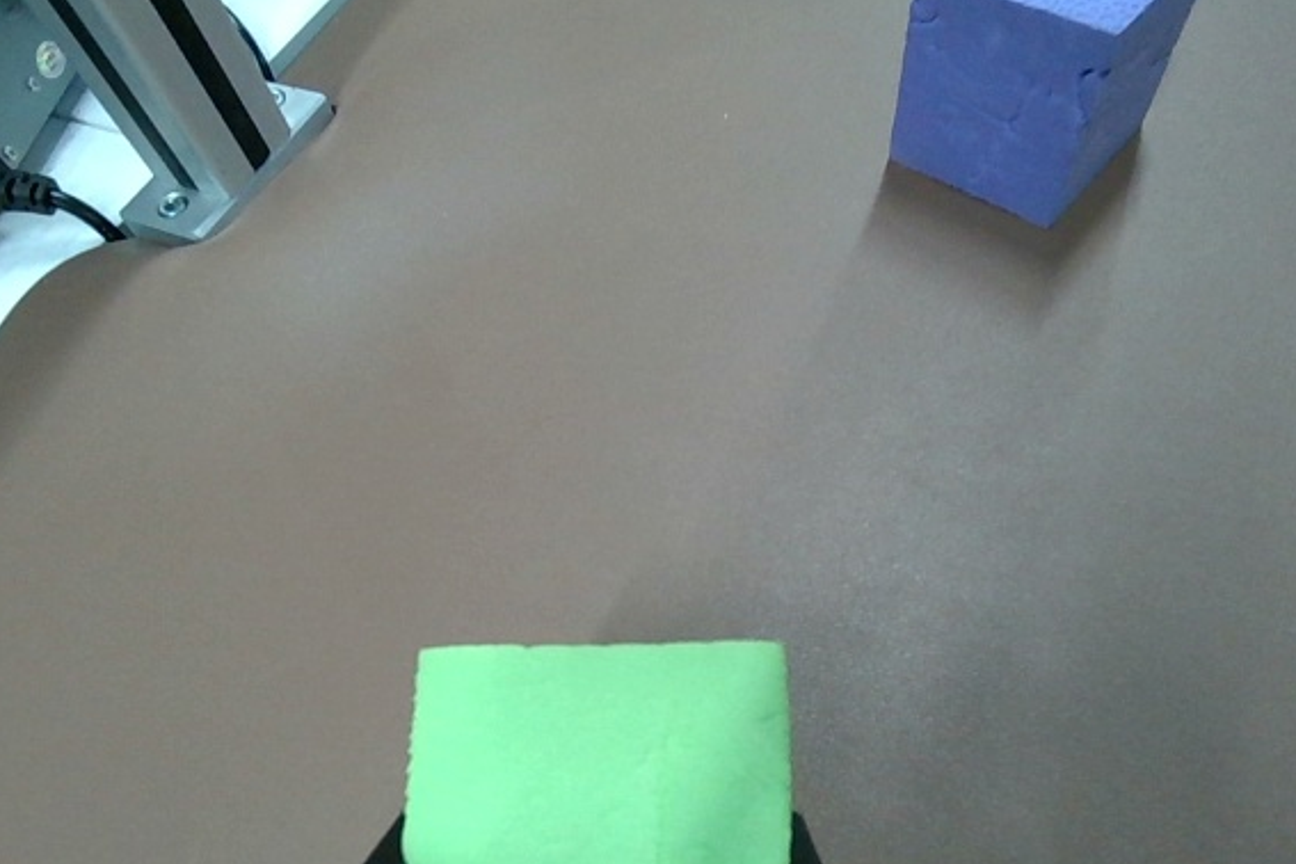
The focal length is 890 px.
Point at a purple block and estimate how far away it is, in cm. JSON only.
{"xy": [1029, 83], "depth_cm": 24.3}
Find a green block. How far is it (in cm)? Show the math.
Location: (597, 830)
Endpoints: (405, 854), (787, 854)
Apparent size = 787 - 405 = 382 px
Real size ~ 5.6 cm
Depth = focal length * real size / apparent size = 890 * 5.6 / 382 = 13.0 cm
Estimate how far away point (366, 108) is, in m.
0.343
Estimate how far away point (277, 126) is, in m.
0.322
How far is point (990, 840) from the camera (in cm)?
19.4
